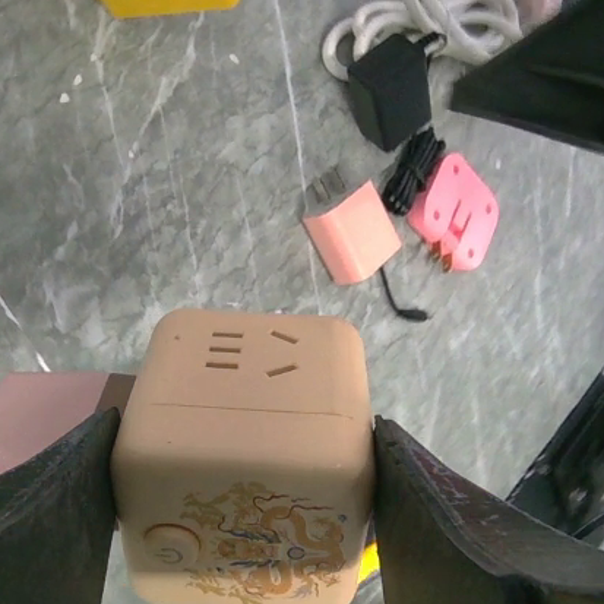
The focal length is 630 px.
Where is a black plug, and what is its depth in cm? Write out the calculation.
Location: (388, 78)
Endpoints: (381, 149), (397, 36)
Span in pixels = √((397 − 381)² + (149 − 36)²) = 114 px
Real span ≈ 5.7 cm
Distance from the camera = focal length × real span / span in pixels = 630 × 5.7 / 114 = 31.5 cm
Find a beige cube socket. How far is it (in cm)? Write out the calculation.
Location: (240, 467)
Endpoints: (113, 455), (373, 469)
Span in pixels = √((373 − 113)² + (469 − 455)²) = 260 px
Real span ≈ 5.4 cm
Distance from the camera = focal length × real span / span in pixels = 630 × 5.4 / 260 = 13.1 cm
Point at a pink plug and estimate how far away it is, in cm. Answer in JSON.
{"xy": [452, 217], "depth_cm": 39.5}
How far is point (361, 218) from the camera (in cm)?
33.6
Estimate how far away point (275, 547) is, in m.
0.140
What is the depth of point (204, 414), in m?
0.138
